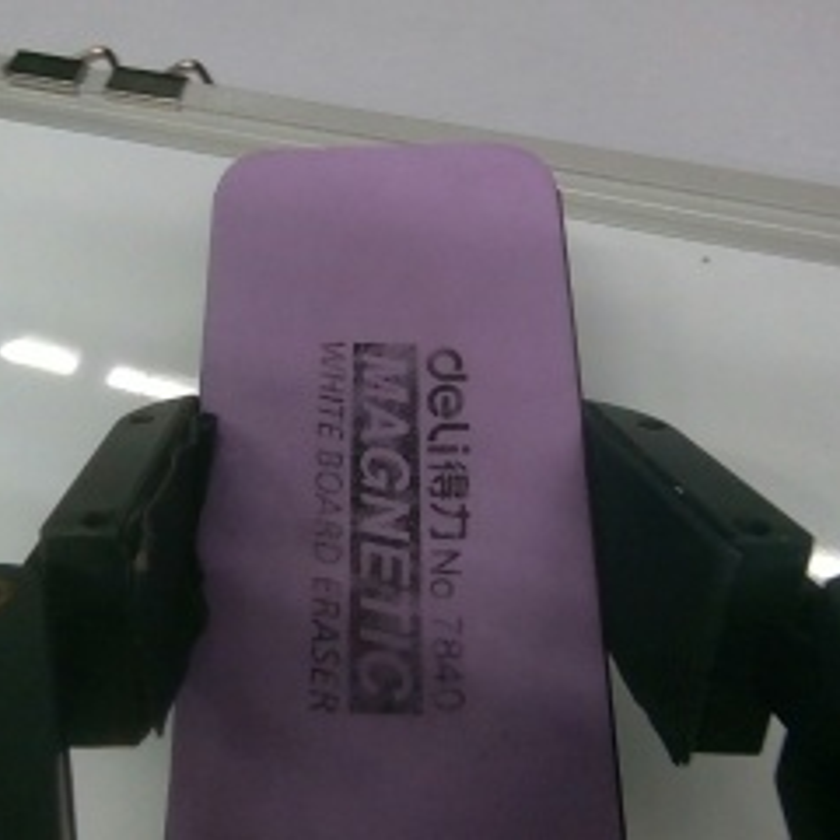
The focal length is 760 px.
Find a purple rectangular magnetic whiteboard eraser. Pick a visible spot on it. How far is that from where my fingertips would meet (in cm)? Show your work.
Where the fingertips would meet: at (370, 463), depth ≈ 11.2 cm
Purple rectangular magnetic whiteboard eraser: at (397, 691), depth ≈ 7.7 cm
Forward = object depth - fingertip depth = 7.7 - 11.2 = -3.5 cm
Right of the fingertips ≈ 0.0 cm
Down from the fingertips ≈ 2.1 cm
Total distance = √(forward² + right² + down²) = √((-3.5)² + 0.0² + 2.1²) = 4.1 cm
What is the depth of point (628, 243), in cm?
14.6
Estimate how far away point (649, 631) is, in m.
0.07
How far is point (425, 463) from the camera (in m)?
0.08
